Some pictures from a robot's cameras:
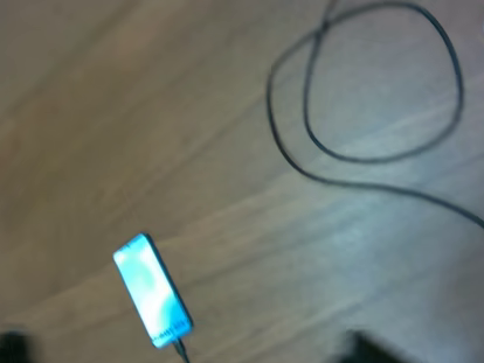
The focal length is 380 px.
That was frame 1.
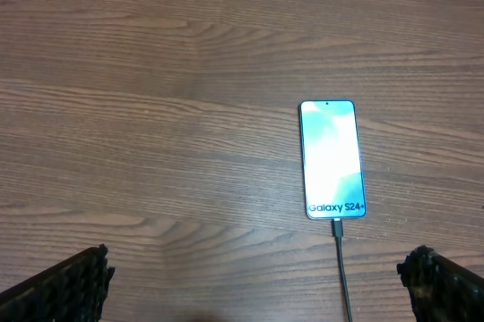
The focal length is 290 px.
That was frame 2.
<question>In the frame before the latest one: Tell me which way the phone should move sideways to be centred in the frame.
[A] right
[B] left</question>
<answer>[A] right</answer>
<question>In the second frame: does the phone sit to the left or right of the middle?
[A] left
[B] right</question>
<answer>[B] right</answer>
